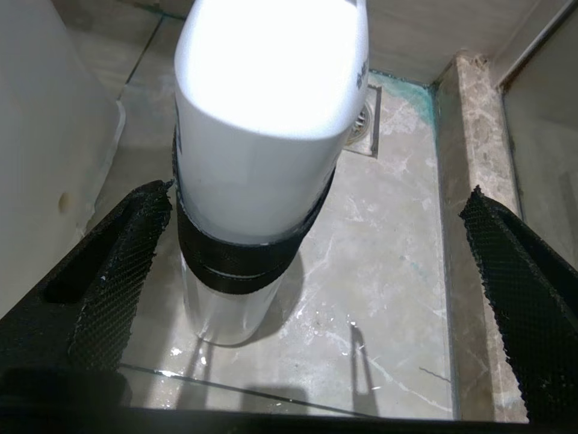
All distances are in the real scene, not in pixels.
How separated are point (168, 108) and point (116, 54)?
3.54 inches

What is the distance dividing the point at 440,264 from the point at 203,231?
0.281 meters

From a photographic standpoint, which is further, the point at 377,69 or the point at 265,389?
the point at 377,69

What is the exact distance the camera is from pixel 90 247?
0.087m

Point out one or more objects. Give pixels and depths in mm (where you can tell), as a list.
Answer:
- raised stone threshold (471, 150): 365 mm
- cleaner (254, 163)
- floor drain (363, 123)

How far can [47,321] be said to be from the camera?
68 mm

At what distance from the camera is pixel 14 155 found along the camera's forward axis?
21.8 centimetres

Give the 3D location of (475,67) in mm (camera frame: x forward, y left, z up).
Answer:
(421, -202, 162)

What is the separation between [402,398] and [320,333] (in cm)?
7.7

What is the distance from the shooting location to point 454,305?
0.327 m

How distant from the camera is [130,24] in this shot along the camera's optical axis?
42.2 cm

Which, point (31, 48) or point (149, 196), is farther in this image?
point (31, 48)

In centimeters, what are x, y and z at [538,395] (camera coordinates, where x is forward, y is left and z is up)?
(8.2, -5.3, -3.8)

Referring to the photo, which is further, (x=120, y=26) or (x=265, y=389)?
(x=120, y=26)

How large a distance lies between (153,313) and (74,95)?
167 millimetres

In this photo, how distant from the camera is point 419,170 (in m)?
0.403

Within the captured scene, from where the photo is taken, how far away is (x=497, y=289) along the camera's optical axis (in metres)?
0.100

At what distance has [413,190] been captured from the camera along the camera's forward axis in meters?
0.389
